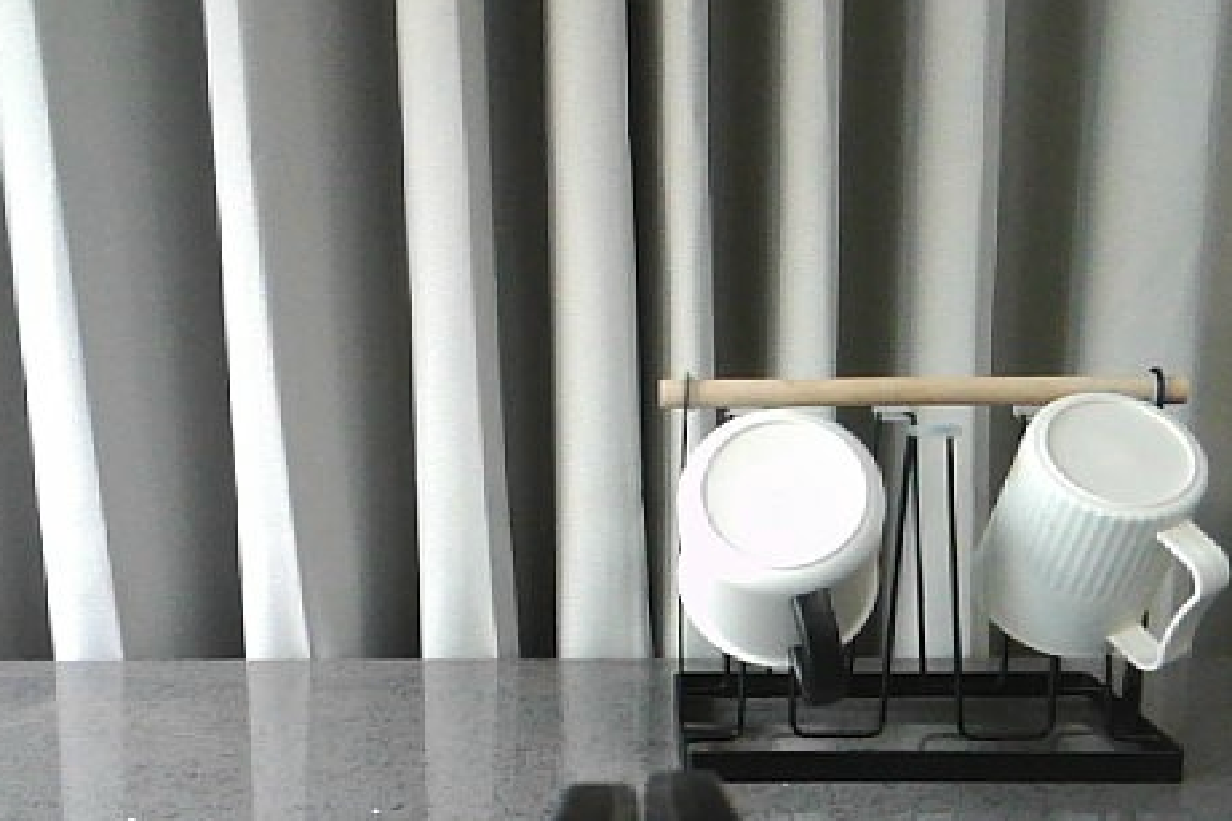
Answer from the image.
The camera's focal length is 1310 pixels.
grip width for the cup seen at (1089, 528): 10 centimeters
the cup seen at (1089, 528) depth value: 55 centimeters
